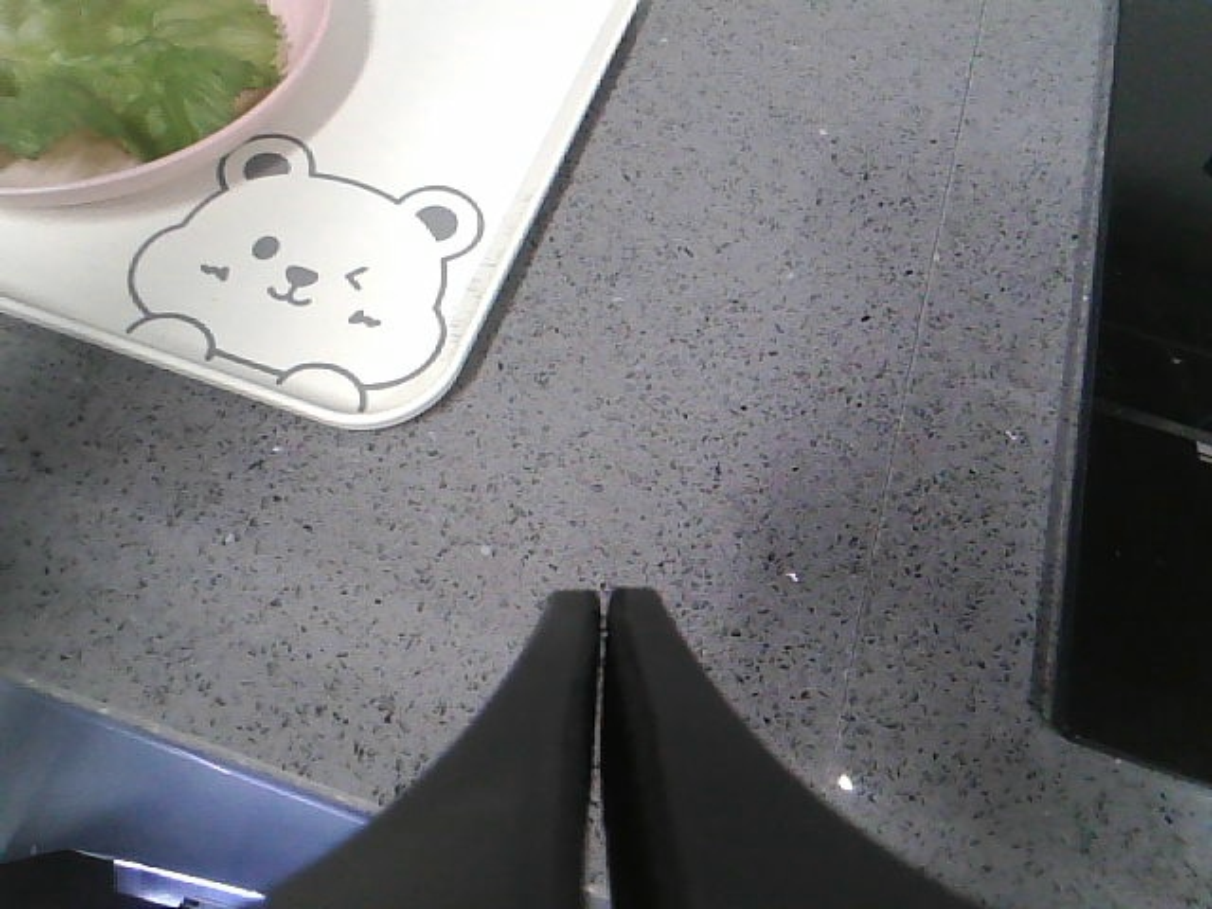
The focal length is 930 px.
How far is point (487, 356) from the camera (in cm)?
32.9
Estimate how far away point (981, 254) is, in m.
0.367
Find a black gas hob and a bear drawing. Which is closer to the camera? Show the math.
Black gas hob: at (1133, 690), depth ≈ 28.1 cm
Bear drawing: at (305, 275), depth ≈ 33.8 cm
Compare the depths: 28.1 < 33.8
Answer: black gas hob
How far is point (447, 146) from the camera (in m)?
0.372
